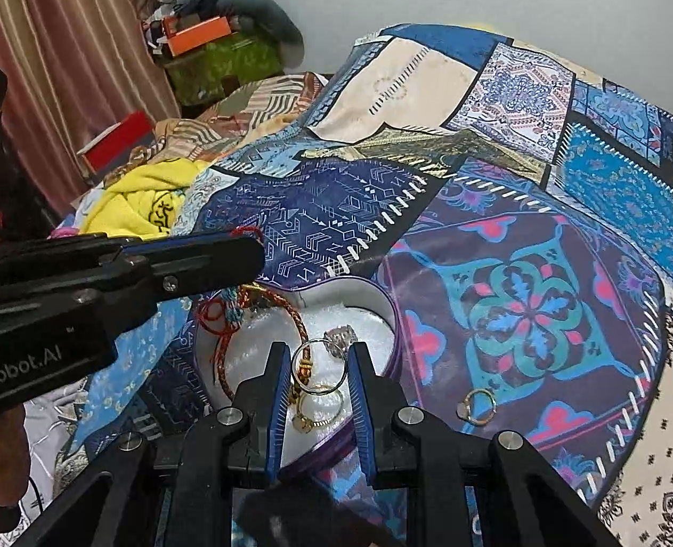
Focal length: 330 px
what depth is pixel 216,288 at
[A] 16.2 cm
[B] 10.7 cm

[B]

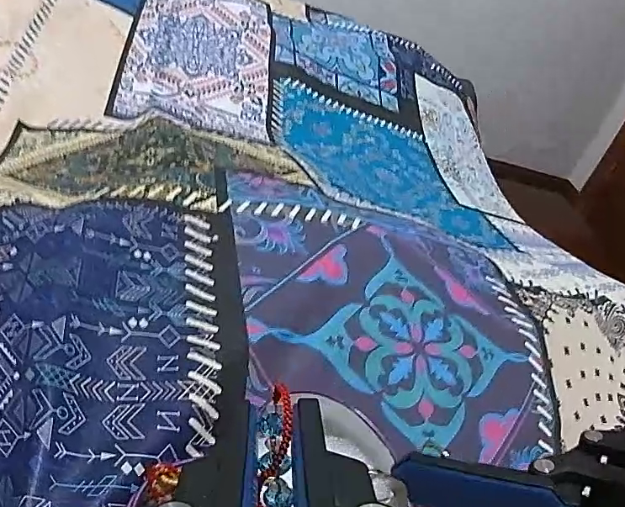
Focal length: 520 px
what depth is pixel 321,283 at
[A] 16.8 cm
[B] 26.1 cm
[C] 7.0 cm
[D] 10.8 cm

[B]

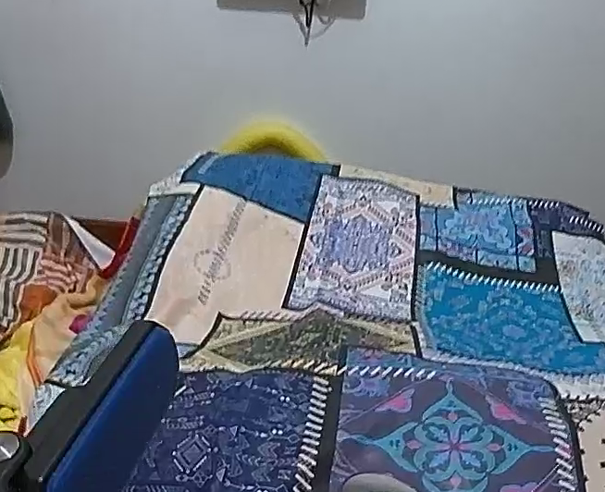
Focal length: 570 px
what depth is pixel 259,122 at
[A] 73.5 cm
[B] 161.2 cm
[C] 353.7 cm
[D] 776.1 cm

[B]

